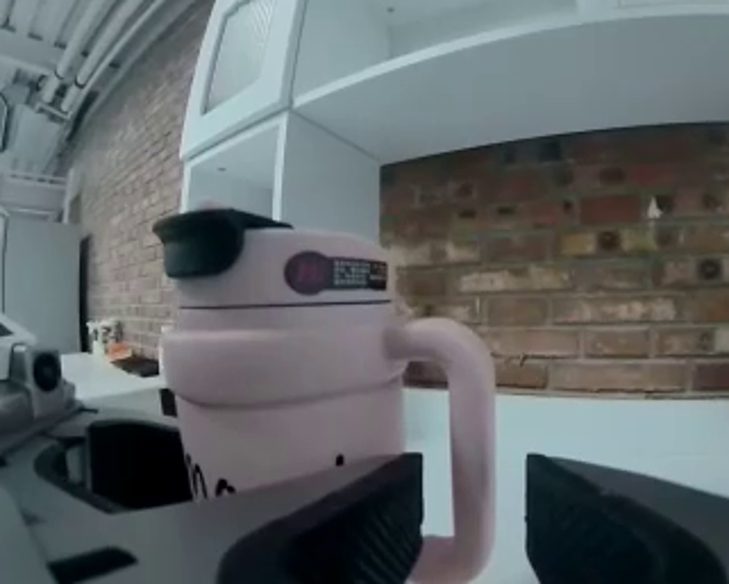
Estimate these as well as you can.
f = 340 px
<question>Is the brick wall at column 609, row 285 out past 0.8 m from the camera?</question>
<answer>No.</answer>
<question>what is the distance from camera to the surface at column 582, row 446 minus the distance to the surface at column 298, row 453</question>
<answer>0.307 m.</answer>
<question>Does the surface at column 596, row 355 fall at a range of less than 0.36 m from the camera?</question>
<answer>No.</answer>
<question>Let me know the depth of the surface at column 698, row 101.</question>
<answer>0.266 m.</answer>
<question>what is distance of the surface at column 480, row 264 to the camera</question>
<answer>0.589 m.</answer>
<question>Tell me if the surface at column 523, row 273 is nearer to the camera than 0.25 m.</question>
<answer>No.</answer>
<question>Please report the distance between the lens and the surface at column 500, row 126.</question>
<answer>0.446 m.</answer>
